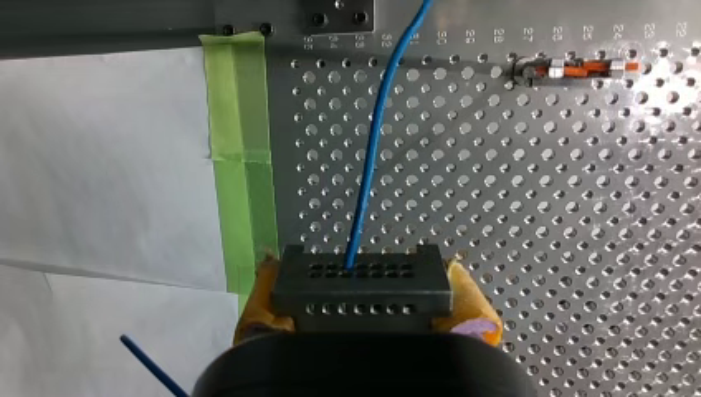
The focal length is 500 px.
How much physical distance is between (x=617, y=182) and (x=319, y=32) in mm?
246

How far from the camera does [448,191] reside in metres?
0.39

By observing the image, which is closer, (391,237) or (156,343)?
(391,237)

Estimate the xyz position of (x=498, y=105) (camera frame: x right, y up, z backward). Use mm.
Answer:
(108, 79, -368)

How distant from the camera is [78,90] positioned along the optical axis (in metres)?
0.42

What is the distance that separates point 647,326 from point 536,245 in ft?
0.36

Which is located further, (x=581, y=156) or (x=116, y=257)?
(x=116, y=257)

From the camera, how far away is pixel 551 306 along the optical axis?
0.40 metres

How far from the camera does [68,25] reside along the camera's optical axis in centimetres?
41.2

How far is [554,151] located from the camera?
0.37 meters

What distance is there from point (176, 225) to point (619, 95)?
36.6cm

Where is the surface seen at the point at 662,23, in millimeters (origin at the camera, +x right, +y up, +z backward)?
(210, 128, -338)

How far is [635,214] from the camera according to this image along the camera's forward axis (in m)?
0.37

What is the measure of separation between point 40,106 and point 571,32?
1.410ft

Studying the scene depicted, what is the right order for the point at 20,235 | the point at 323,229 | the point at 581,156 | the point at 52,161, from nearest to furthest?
1. the point at 581,156
2. the point at 323,229
3. the point at 52,161
4. the point at 20,235

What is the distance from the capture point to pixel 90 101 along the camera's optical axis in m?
0.42

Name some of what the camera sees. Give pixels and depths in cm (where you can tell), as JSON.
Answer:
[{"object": "green tape", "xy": [242, 166], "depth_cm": 41.2}, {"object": "connector", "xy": [361, 286]}]

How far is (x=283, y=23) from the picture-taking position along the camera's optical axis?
377 millimetres
